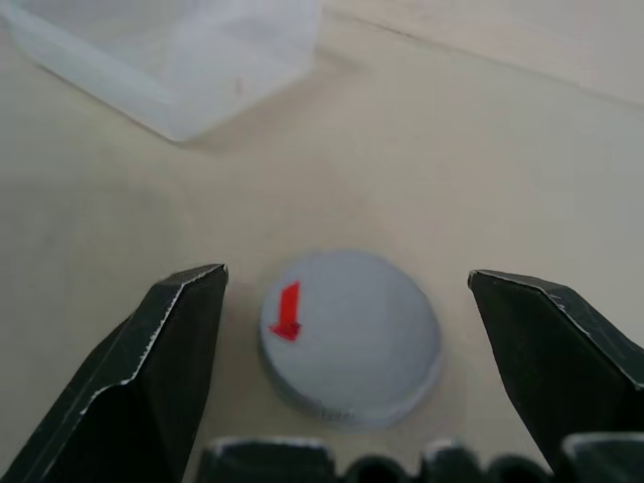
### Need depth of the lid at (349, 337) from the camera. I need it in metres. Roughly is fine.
0.10

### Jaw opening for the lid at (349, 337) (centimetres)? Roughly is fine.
5

